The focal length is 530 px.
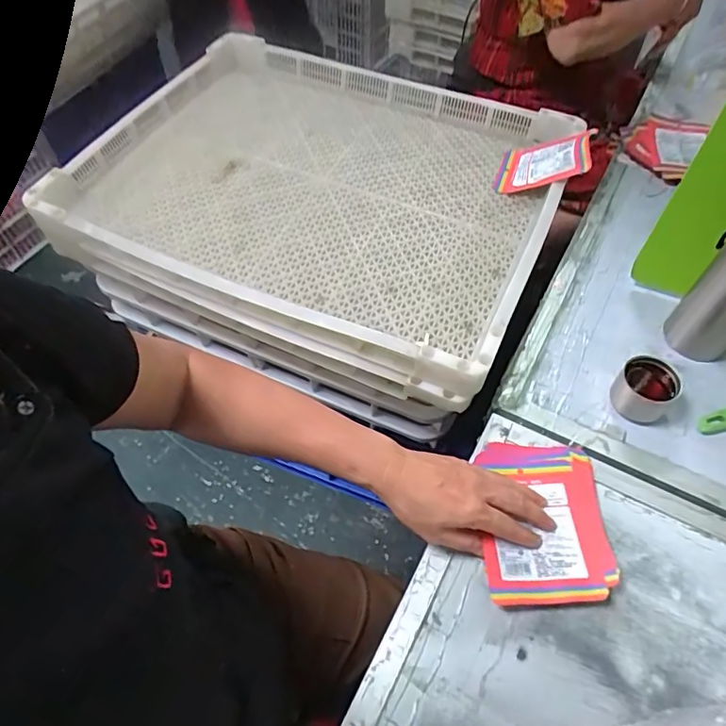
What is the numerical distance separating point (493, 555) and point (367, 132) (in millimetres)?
664

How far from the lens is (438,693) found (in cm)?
45.6

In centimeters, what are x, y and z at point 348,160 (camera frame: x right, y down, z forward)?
(-2.2, -30.8, 80.1)

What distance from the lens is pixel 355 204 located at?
757 millimetres

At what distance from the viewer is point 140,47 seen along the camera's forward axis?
1.465m

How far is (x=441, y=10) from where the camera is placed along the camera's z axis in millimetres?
1193

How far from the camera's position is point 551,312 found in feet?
2.264

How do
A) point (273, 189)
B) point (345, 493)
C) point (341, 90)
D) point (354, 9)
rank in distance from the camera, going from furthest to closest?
point (354, 9) → point (345, 493) → point (341, 90) → point (273, 189)

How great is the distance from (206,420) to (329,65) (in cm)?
69.1

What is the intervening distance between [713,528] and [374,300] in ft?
1.451

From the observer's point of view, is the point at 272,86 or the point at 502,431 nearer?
the point at 502,431

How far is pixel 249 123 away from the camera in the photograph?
870 millimetres

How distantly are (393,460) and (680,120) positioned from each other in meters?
0.748

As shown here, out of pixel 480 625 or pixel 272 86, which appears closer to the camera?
pixel 480 625

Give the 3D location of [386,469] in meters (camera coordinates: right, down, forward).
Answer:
(0.021, 0.096, 0.475)

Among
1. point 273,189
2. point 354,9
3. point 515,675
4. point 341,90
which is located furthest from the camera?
point 354,9

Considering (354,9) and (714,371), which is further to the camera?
(354,9)

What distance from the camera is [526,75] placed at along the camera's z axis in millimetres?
935

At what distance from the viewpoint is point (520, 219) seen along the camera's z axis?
2.408 ft

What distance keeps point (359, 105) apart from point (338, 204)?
241mm

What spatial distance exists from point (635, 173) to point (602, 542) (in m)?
0.595

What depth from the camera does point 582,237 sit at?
29.73 inches

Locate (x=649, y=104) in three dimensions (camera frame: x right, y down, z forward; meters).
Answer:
(0.461, -0.417, 0.847)
